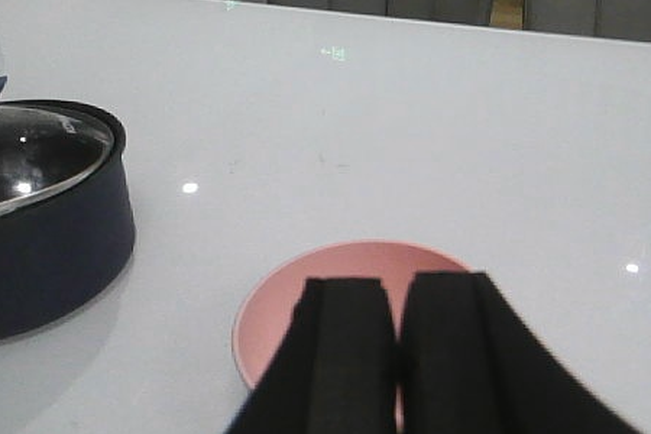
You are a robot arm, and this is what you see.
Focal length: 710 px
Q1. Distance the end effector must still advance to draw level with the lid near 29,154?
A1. 303 millimetres

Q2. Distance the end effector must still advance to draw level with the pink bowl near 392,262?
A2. 258 millimetres

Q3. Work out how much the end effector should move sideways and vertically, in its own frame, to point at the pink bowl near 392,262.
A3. right 2 millimetres, down 141 millimetres

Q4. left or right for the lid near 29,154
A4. left

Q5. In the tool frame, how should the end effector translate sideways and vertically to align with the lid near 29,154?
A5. left 218 millimetres, down 93 millimetres

